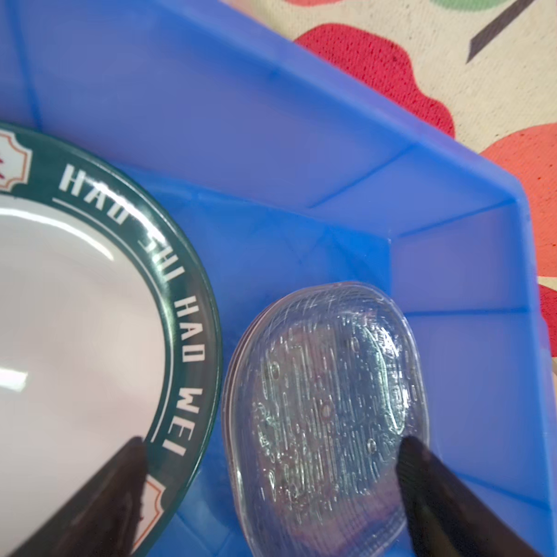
Q: which direction should the robot hand go, and how much, to face the blue plastic bin @ (x=309, y=186) straight on
A: Right: 0.02 meters / up: 0.05 meters.
Q: How far should the hand move laterally to line up with the lettered plate @ (x=28, y=343)?
A: Left: 0.10 meters.
Q: Estimate how much forward motion is left before the fingertips come level with the blue plastic bin @ (x=309, y=186).
A: Approx. 0.12 meters.
Q: What advance is still needed to bring the fingertips level with the lettered plate @ (x=28, y=343)?
A: Approx. 0.04 meters.
